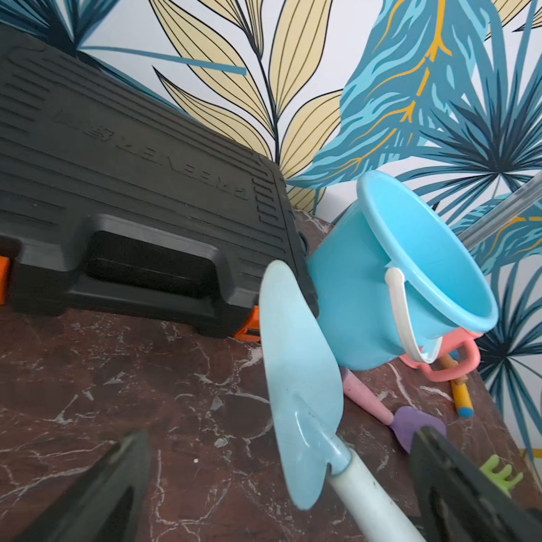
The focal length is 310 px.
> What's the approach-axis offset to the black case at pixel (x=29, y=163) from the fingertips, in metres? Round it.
0.18 metres forward.
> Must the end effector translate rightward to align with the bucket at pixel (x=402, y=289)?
yep
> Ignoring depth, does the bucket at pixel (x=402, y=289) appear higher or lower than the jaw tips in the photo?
The bucket at pixel (x=402, y=289) is higher in the photo.
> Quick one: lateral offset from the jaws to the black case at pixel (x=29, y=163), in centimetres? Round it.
Looks like 19 centimetres left.
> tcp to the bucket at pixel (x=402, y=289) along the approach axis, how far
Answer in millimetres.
Estimated 181 millimetres.
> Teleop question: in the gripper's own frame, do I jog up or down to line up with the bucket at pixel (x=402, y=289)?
The gripper should go down.
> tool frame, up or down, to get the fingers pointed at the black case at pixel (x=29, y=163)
Shift up.
